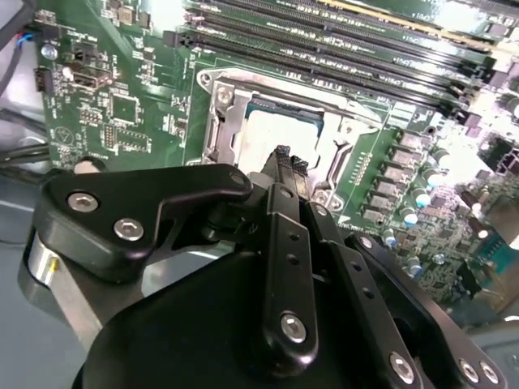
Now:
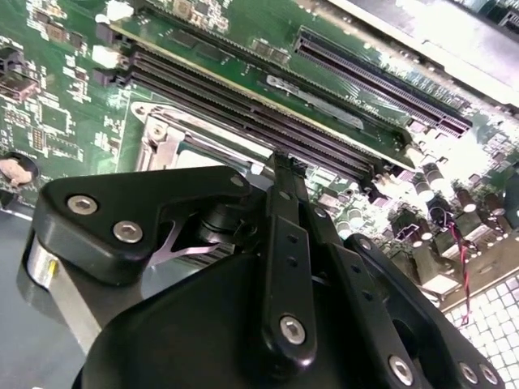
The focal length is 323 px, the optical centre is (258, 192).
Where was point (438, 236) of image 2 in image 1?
out of view
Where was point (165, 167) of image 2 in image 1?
[234, 136]
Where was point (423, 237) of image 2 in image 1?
out of view
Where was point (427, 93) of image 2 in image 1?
out of view
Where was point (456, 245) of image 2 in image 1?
out of view
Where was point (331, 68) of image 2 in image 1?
out of view
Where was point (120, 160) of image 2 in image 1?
[187, 142]
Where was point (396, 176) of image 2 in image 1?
[487, 83]
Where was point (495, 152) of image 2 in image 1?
out of view
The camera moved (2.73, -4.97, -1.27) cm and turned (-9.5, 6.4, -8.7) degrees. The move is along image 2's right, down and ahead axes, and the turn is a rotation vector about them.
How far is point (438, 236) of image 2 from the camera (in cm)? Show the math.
Same point in image 1: out of view, so can't triangulate
Depth by eye ~ 20.1 cm
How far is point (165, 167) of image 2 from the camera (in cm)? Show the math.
Same point in image 1: (234, 136)
Lens distortion: small
Without the rotation = (234, 136) rotated by (9.5, -6.4, 8.7) degrees = (209, 72)
Parallax in y = 72 - 167 = -95 px
Pixels from centre = 72 - 192 = -120 px
Depth = (focal length * move down - pixels from centre * move ahead) / parallax = (323 * (-4.97) - (-120) * (-1.27)) / (-95) = (-1605.31 - 152.4) / (-95) = -1757.71 / (-95) = 18.5 cm
